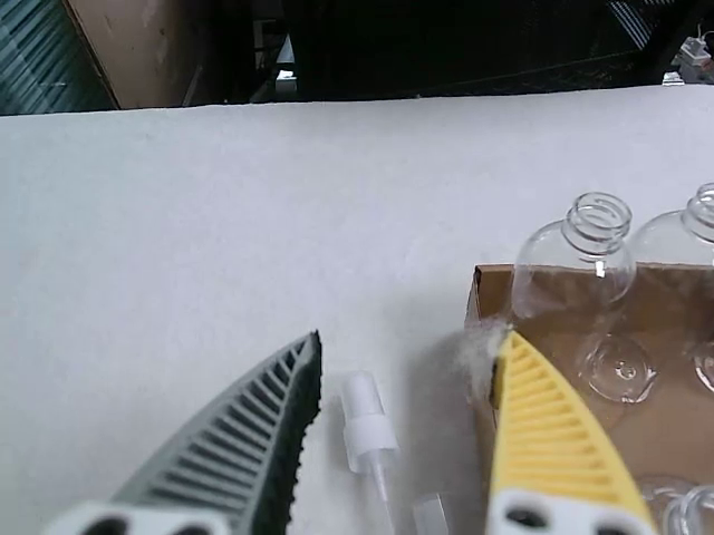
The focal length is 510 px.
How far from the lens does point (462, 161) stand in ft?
1.084

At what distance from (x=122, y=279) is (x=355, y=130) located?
178 mm

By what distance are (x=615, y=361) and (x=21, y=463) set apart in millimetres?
265

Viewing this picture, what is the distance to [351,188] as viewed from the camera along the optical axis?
31.7 cm

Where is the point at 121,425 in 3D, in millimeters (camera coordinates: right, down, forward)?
(-102, 73, 230)

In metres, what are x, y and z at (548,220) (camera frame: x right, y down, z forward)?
(0.119, -0.025, 0.300)

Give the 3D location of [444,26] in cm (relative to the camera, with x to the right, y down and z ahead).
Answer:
(9.9, -23.9, 51.4)

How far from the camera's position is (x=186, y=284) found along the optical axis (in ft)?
0.903

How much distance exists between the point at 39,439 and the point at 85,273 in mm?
91

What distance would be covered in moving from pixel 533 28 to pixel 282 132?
330mm

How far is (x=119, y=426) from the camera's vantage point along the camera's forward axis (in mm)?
230

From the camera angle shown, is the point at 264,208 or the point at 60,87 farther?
the point at 60,87

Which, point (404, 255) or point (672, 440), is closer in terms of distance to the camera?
point (672, 440)

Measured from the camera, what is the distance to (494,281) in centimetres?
21.9

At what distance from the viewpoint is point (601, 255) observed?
0.162 metres

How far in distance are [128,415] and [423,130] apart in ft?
0.819

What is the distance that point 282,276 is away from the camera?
0.911 feet

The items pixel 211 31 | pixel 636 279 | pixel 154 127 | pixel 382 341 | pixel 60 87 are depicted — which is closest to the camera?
pixel 636 279

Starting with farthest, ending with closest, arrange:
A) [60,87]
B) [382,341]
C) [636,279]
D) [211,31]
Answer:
[211,31] > [60,87] > [382,341] > [636,279]

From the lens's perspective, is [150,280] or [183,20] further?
[183,20]

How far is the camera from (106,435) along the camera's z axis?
0.228 m

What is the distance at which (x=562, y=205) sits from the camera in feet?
1.005

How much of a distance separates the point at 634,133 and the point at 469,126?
0.362 ft
